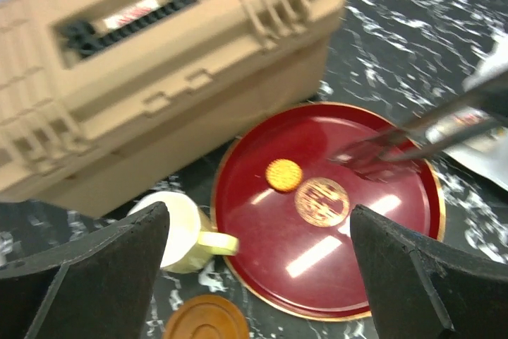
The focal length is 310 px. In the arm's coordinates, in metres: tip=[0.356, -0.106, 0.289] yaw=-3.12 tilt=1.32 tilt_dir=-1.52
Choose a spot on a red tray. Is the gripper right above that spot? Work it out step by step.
Red tray: at (294, 265)
Where the gripper would land: (284, 275)
Gap right in the picture ≈ 0.013 m
Gap up in the picture ≈ 0.012 m
Picture right, in the arm's axes = (cos(yaw), sin(yaw)) = (cos(-3.12), sin(-3.12)) = (-1.000, -0.022)
Picture up, in the arm's axes = (-sin(yaw), cos(yaw)) = (0.022, -1.000)
Move = gap right * picture right + gap up * picture up = 0.013 * (-1.000, -0.022) + 0.012 * (0.022, -1.000) = (-0.013, -0.012) m
New position = tip + move = (0.356, -0.106) + (-0.013, -0.012) = (0.343, -0.118) m
Length of the move = sqrt((-0.013)^2 + (-0.012)^2) = 0.018 m
Lined up (within 0.02 m)? 0.018 < 0.02, so yes
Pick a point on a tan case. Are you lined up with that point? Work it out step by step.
Tan case: at (89, 125)
Where the gripper would land: (284, 275)
Gap right in the picture ≈ -0.178 m
Gap up in the picture ≈ 0.120 m
Picture right, in the arm's axes = (cos(yaw), sin(yaw)) = (cos(-3.12), sin(-3.12)) = (-1.000, -0.022)
Picture up, in the arm's axes = (-sin(yaw), cos(yaw)) = (0.022, -1.000)
Move = gap right * picture right + gap up * picture up = -0.178 * (-1.000, -0.022) + 0.120 * (0.022, -1.000) = (0.181, -0.116) m
New position = tip + move = (0.356, -0.106) + (0.181, -0.116) = (0.537, -0.222) m
Length of the move = sqrt(0.181^2 + (-0.116)^2) = 0.215 m
Lined up (within 0.02 m)? 0.215 >= 0.02, so no
